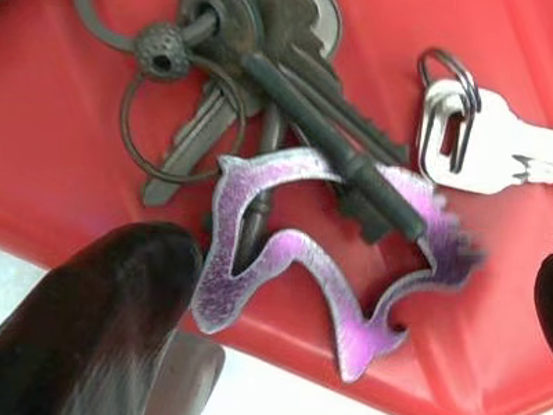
**Question:** What distance separates the keys near <275, 129> from the camera?
**Answer:** ~10.1 centimeters

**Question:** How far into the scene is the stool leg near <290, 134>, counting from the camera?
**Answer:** This image doesn't seem to have a stool leg in it.

